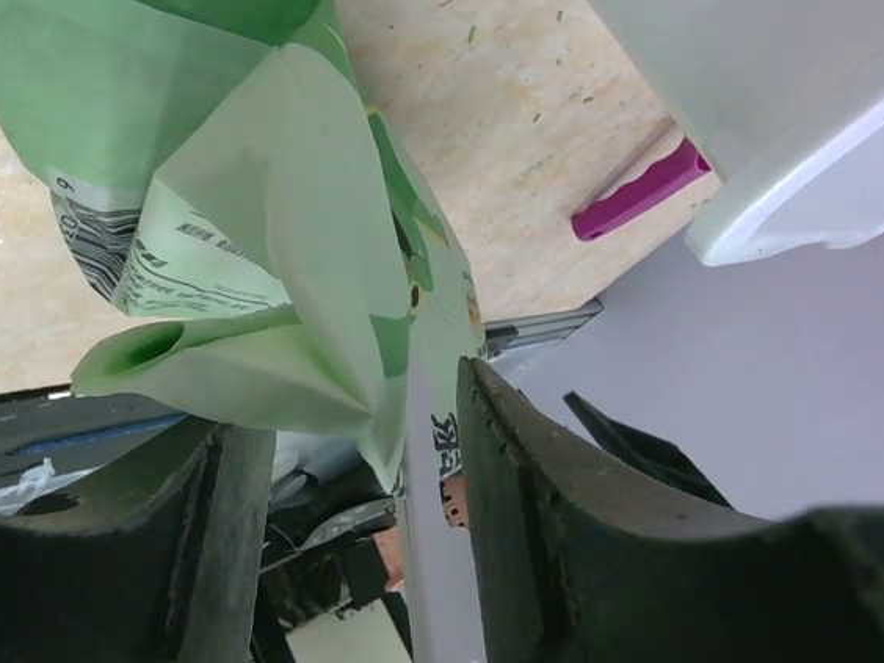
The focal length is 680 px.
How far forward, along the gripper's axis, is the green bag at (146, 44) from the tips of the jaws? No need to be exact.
7 cm
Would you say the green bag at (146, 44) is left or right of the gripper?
left
